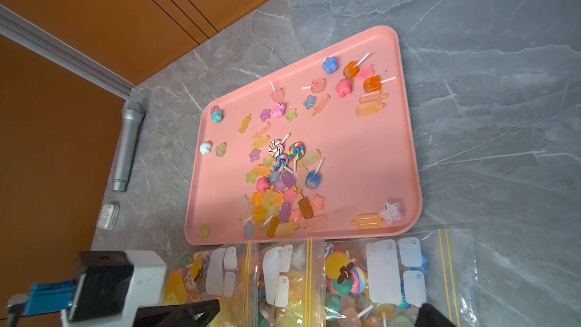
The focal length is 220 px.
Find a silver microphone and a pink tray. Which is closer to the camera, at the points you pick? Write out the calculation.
Silver microphone: at (132, 111), depth ≈ 58.9 cm
Pink tray: at (368, 171), depth ≈ 27.4 cm
Depths: 27.4 < 58.9
Closer to the camera: pink tray
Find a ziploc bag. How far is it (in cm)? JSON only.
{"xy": [290, 260], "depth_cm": 23.6}
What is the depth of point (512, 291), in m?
0.191
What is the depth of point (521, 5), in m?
0.243
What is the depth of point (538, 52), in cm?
22.5
